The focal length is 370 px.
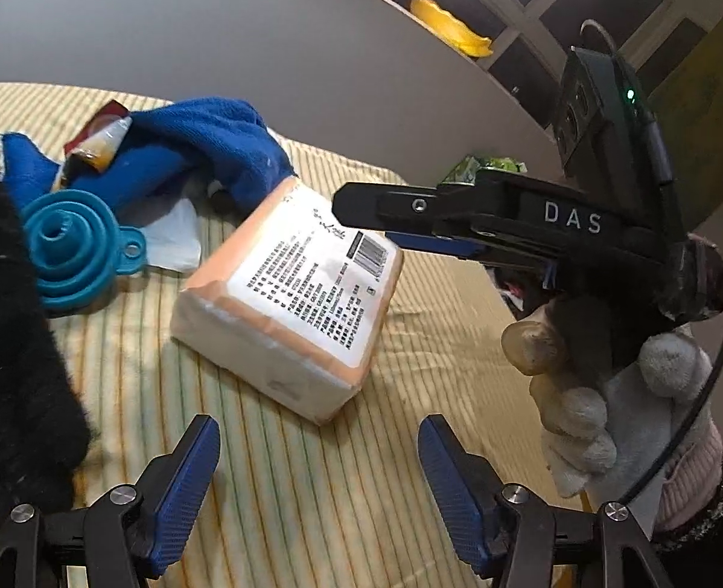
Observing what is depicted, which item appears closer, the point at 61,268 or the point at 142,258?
the point at 61,268

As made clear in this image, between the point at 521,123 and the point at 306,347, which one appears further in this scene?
the point at 521,123

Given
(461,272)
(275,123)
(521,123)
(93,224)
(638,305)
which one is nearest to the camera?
(638,305)

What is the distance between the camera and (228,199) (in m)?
0.214

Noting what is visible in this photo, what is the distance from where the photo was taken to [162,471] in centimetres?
7.6

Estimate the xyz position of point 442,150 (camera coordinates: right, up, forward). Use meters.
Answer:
(0.192, 0.332, 0.805)

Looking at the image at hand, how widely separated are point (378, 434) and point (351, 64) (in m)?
0.631

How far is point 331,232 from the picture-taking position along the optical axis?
0.610ft

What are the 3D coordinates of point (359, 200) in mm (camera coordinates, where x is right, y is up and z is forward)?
(0, 36, 141)

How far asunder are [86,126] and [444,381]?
0.943 ft

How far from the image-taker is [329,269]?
0.553 feet

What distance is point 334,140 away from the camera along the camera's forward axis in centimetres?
71.2

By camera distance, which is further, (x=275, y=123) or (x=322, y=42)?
(x=275, y=123)

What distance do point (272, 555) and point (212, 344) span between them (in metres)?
0.092

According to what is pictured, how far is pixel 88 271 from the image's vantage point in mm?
128

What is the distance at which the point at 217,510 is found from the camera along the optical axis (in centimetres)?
11.8

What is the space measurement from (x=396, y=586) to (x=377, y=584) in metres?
0.012

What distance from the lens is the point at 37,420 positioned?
0.082 metres

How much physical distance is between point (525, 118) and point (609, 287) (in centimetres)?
83.6

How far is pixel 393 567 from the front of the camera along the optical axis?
0.469 ft

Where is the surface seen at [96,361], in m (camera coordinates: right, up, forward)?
(-0.109, -0.026, 0.124)

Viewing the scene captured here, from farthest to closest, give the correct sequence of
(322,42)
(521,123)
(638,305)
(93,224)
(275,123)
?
1. (521,123)
2. (275,123)
3. (322,42)
4. (93,224)
5. (638,305)

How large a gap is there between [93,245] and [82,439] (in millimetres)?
85
